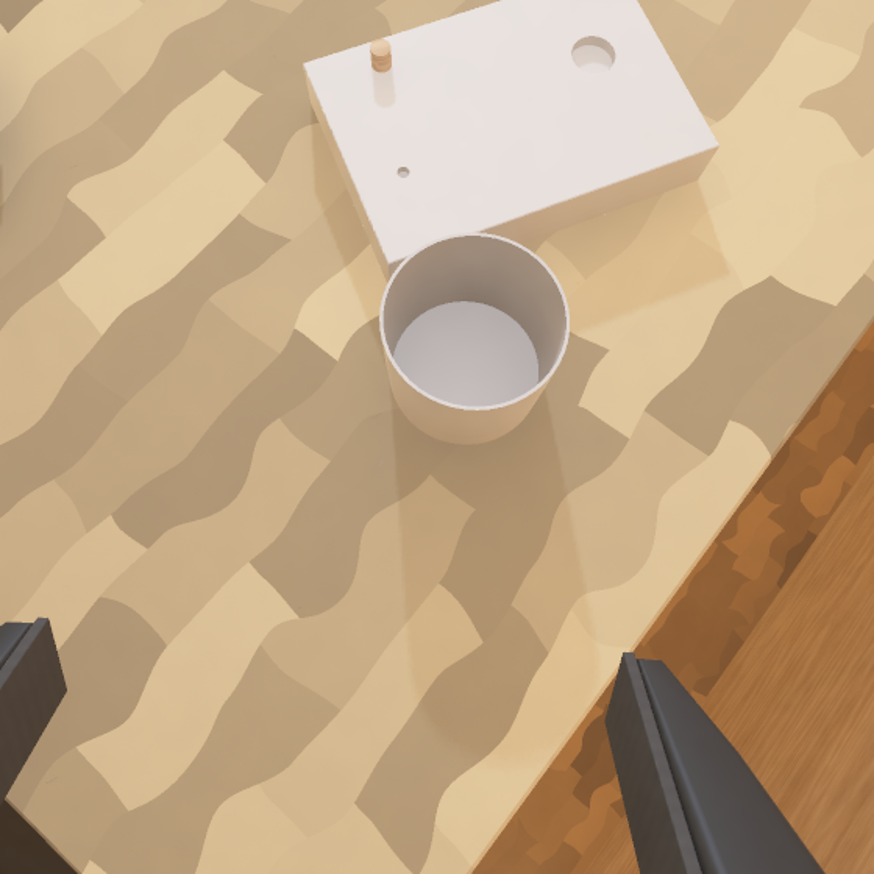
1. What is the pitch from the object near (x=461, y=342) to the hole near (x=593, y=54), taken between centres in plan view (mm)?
Approximately 158 mm.
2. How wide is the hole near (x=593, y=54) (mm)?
Approximately 21 mm.
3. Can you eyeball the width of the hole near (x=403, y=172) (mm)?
Approximately 6 mm.
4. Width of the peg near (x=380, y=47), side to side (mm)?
Approximately 9 mm.
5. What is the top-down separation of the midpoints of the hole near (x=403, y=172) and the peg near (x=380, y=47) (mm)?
Approximately 57 mm.
